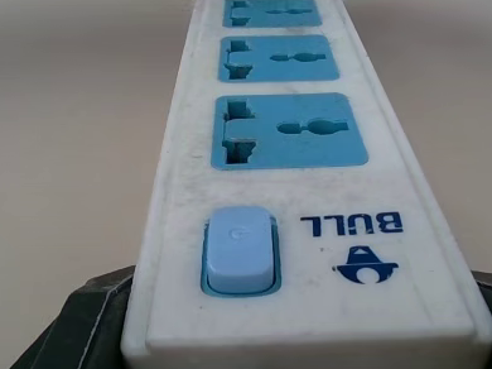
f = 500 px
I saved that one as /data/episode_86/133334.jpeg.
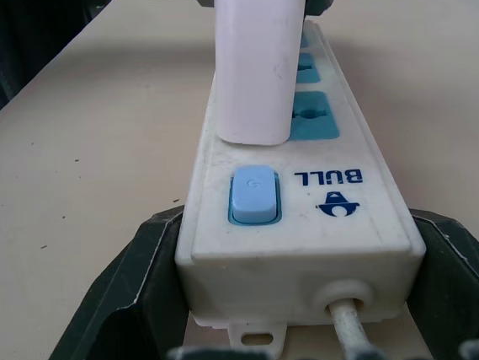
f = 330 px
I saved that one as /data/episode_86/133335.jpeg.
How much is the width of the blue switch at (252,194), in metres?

Approximately 0.012 metres.

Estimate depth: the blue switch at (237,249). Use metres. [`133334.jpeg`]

Approximately 0.077 metres.

